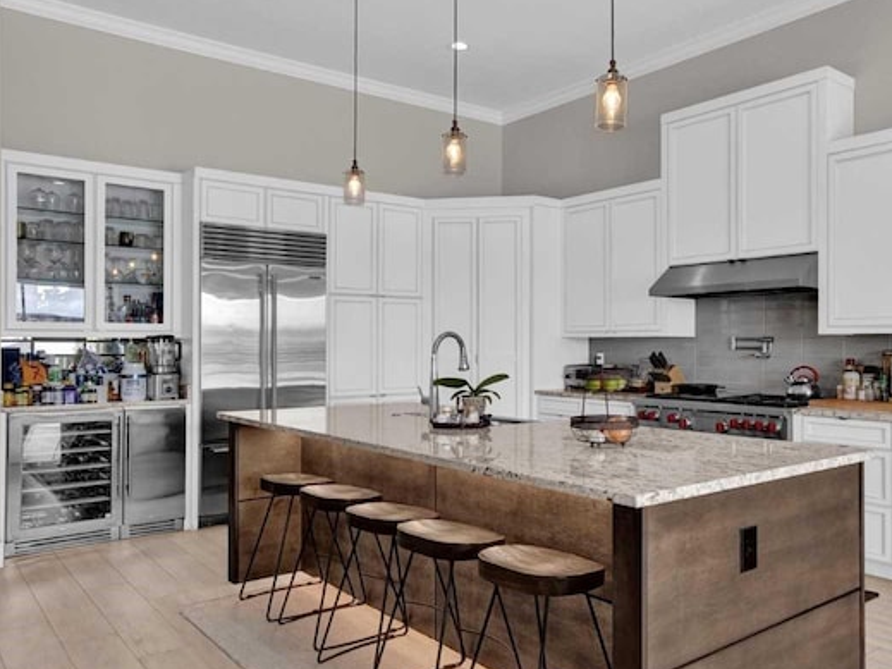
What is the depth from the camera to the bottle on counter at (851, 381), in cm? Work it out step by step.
Opposite edges: (851, 358), (851, 400)
Real size across the view ≈ 25.2 cm
Apparent size = 400 - 358 = 42 px
Focal length ≈ 790 px
Distance = focal length * real size / apparent size = 790 * 25.2 / 42 = 474.0 cm
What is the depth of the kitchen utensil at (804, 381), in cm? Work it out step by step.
Opposite edges: (785, 380), (819, 380)
Real size across the view ≈ 22.1 cm
Apparent size = 819 - 785 = 34 px
Distance = focal length * real size / apparent size = 790 * 22.1 / 34 = 513.5 cm
